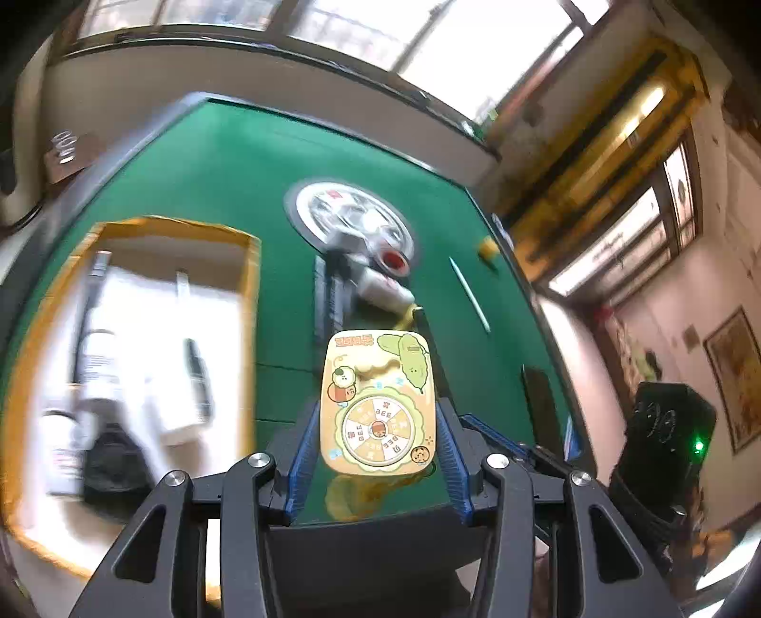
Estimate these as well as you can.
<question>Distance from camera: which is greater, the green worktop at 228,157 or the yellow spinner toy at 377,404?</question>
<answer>The green worktop</answer>
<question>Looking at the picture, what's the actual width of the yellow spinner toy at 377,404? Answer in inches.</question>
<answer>1.8 in</answer>
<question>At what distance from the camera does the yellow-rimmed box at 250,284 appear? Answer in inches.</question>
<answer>9.5 in</answer>
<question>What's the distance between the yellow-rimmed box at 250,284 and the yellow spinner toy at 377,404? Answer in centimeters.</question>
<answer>18.4 cm</answer>
